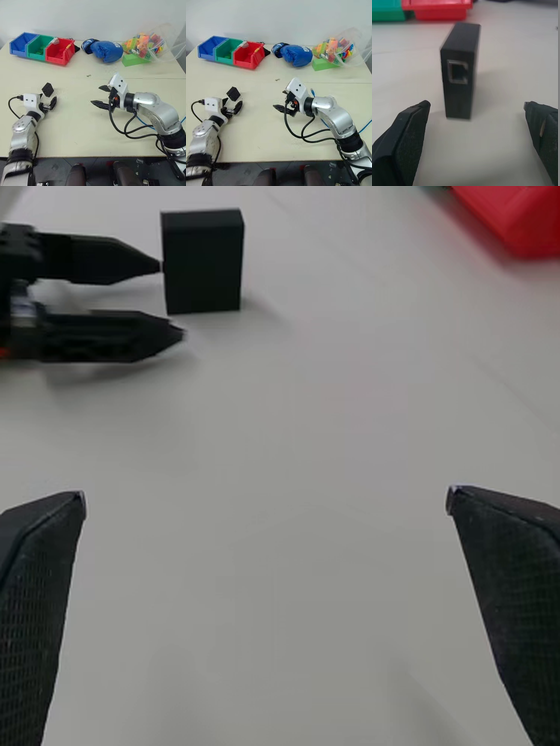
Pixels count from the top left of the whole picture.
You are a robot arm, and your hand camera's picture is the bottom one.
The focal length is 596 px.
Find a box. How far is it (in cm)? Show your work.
Position in the image: (202, 260)
Opposite edges: (202, 211), (205, 311)
Span in pixels = √((205 - 202)² + (311 - 211)²) = 100 px
Actual span ≈ 5.6 cm
Distance = focal length · actual span / span in pixels = 596 · 5.6 / 100 = 33.4 cm
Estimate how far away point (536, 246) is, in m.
0.381
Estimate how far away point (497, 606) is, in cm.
8.7
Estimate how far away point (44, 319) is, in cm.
29.0
